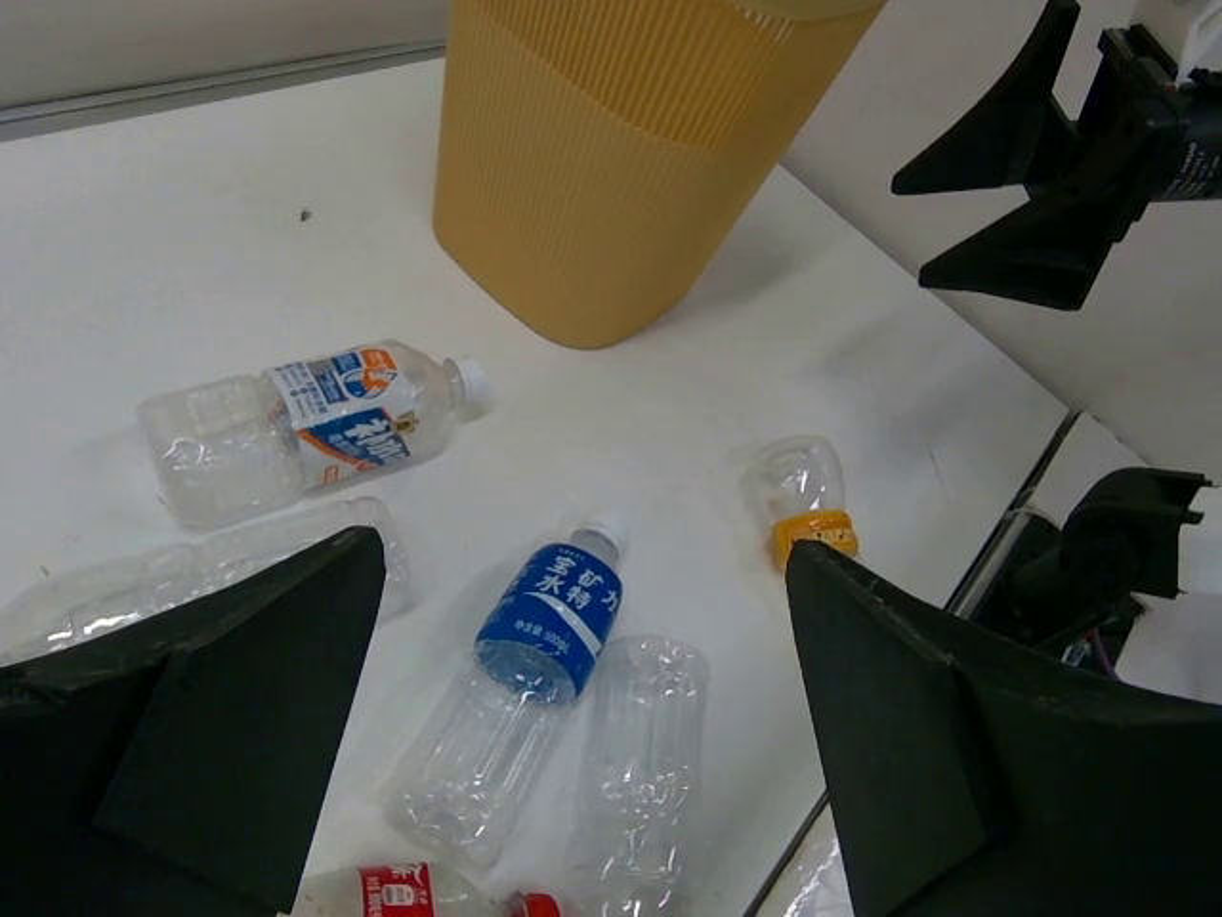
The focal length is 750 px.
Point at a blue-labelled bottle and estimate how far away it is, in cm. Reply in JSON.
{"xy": [461, 784], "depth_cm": 38.9}
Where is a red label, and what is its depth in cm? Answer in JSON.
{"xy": [392, 889], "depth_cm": 31.6}
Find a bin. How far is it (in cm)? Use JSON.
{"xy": [613, 128], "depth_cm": 43.0}
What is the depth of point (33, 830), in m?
0.062
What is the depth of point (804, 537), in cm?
51.2
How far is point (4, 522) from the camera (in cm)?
38.4
